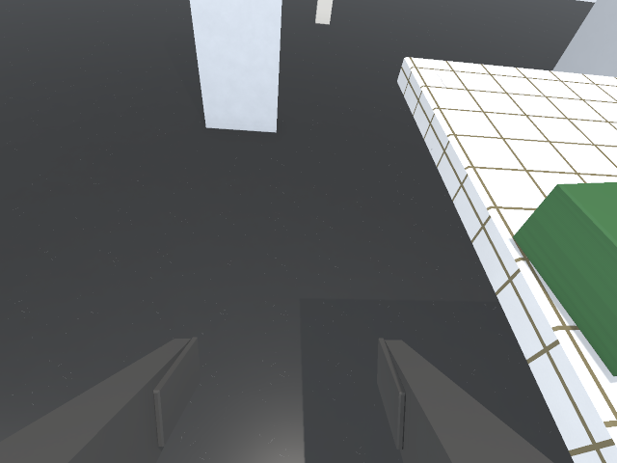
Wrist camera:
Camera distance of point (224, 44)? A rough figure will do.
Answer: 4 ft.
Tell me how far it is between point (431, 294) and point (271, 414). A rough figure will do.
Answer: 2 ft.
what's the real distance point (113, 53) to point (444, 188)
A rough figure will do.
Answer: 6 ft.
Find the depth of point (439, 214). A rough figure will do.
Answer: 4 ft.
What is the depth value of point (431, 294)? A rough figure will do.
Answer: 3 ft.
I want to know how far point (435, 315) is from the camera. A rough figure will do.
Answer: 3 ft.
